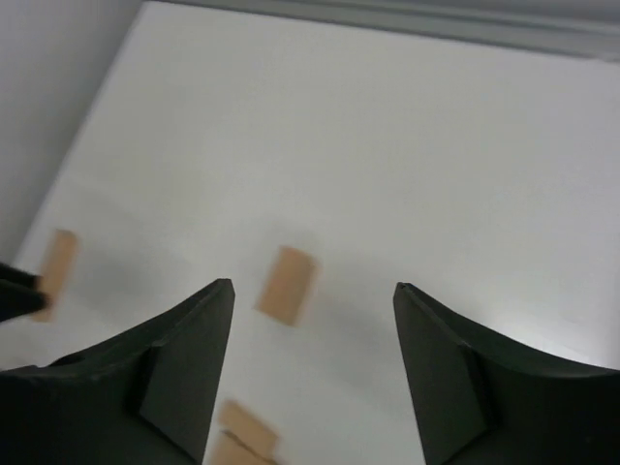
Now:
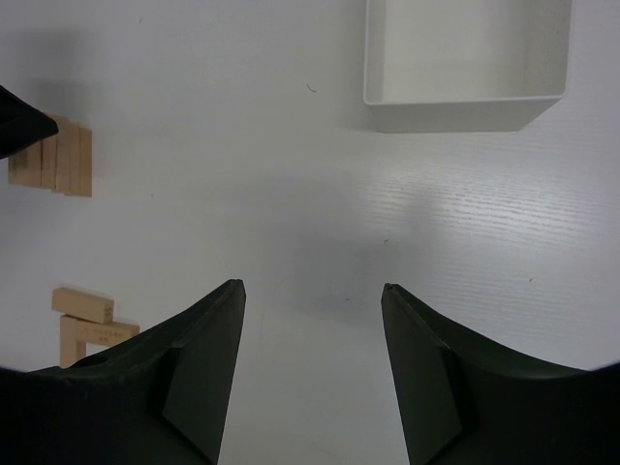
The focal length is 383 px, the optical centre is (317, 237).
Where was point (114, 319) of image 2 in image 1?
[269, 458]
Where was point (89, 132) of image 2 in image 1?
[313, 269]
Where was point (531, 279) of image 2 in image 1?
out of view
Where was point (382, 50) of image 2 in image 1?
out of view
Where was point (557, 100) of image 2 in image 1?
out of view
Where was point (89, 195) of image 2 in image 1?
[291, 326]
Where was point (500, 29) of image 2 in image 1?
out of view
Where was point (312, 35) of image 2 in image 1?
[579, 270]
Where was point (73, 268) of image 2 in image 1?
[244, 388]
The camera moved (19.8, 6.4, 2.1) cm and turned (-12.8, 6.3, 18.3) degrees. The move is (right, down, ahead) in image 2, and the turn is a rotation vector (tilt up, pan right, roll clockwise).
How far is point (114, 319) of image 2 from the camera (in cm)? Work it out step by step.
Same point in image 1: (269, 458)
Lens distortion: small
With the camera's turn undone = (269, 458) rotated by (12.8, -6.3, -18.3) degrees = (286, 368)
Parallax in x = 286 - 114 = 172 px
Pixels from centre = 286 - 317 = -31 px
Depth = (focal length · move right - pixels from centre · move ahead) / parallax = (383 · 19.8 - (-31) · 2.1) / 172 = (7583.4 - (-65.1)) / 172 = 7648.5 / 172 = 44.5 cm
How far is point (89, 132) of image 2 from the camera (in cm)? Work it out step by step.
Same point in image 1: (313, 269)
Lens distortion: small
With the camera's turn undone = (313, 269) rotated by (12.8, -6.3, -18.3) degrees = (268, 191)
Parallax in x = 268 - 89 = 179 px
Pixels from centre = 268 - 317 = -49 px
Depth = (focal length · move right - pixels from centre · move ahead) / parallax = (383 · 19.8 - (-49) · 2.1) / 179 = (7583.4 - (-102.9)) / 179 = 7686.3 / 179 = 42.9 cm
